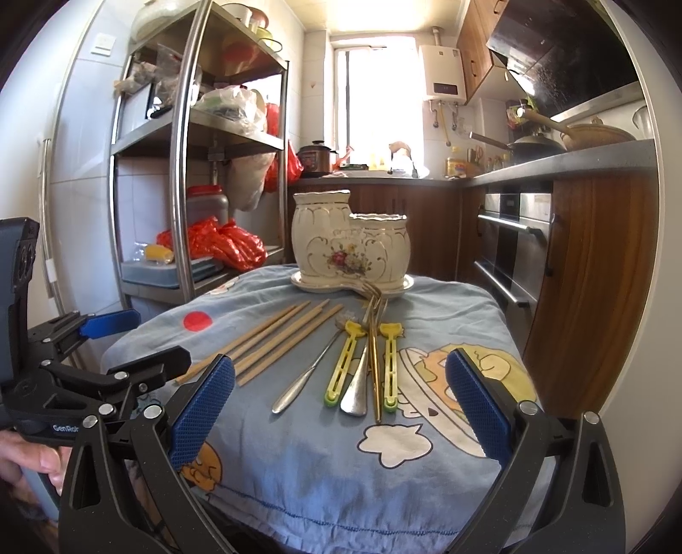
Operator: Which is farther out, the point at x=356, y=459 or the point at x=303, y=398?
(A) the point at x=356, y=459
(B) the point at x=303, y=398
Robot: B
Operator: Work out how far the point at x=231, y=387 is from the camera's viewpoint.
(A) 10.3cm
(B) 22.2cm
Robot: A
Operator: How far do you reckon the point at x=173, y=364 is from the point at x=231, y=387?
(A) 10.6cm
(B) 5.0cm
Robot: B
